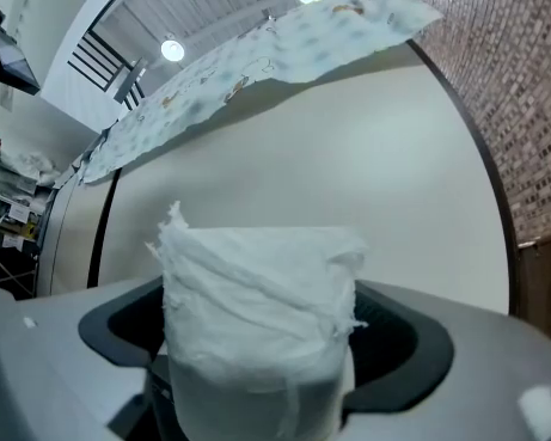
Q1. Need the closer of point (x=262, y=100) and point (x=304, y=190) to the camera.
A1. point (x=304, y=190)

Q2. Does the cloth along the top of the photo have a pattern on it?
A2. Yes, it does.

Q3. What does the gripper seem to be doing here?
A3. Holding or grasping a white paper roll

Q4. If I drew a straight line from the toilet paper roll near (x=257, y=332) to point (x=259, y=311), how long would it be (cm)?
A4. around 0.9 cm

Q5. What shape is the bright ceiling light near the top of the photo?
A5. The bright ceiling light looks round.

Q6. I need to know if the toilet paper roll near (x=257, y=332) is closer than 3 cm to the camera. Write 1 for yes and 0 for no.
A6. 0

